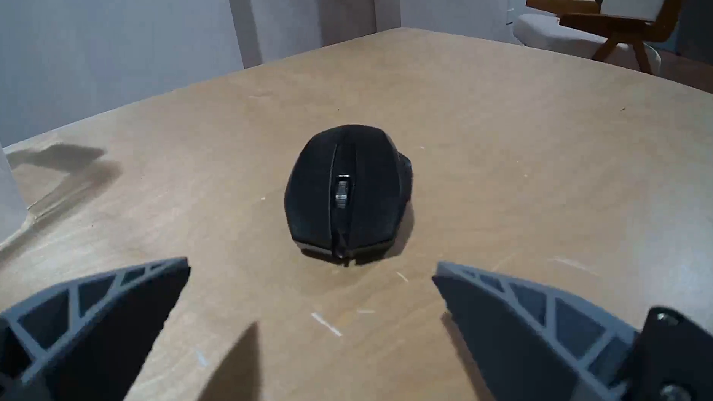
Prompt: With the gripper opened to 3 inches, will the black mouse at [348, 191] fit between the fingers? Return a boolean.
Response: True

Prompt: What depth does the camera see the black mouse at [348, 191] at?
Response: 177 millimeters.

